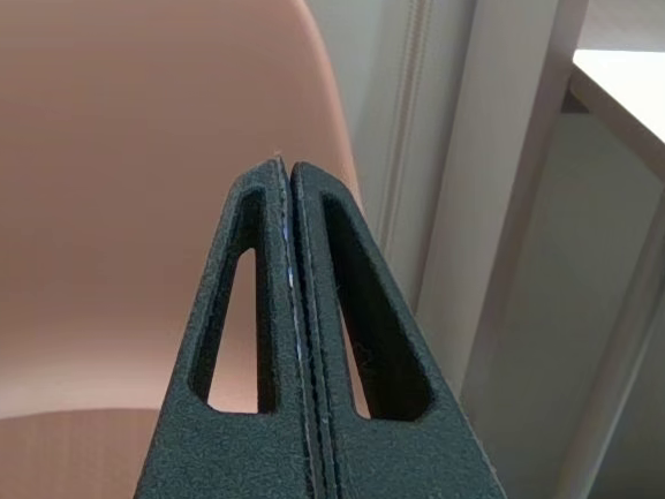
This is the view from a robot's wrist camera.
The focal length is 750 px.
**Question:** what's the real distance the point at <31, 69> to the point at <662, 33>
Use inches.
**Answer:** 17.2

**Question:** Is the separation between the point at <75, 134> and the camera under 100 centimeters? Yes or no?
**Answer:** yes

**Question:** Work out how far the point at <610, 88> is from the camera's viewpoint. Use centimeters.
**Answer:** 47.2

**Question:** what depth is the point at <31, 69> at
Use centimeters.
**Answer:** 45.7

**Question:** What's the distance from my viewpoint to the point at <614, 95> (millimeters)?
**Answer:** 462

